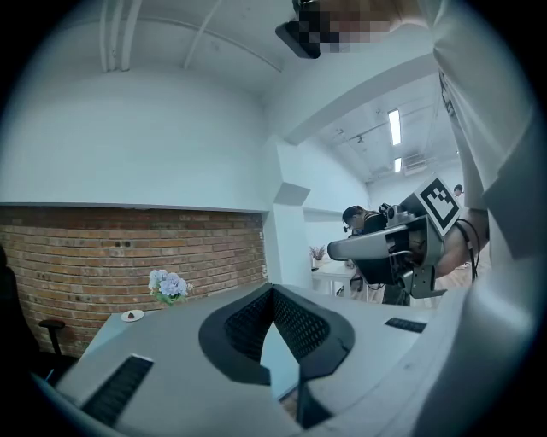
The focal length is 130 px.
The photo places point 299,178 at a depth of 1.176 meters.
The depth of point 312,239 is 1.760 meters.
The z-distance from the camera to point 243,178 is 1.031 meters.
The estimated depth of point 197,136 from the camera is 0.816 meters.
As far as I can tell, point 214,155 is 0.893 meters from the camera.
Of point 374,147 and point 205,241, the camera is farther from point 374,147.
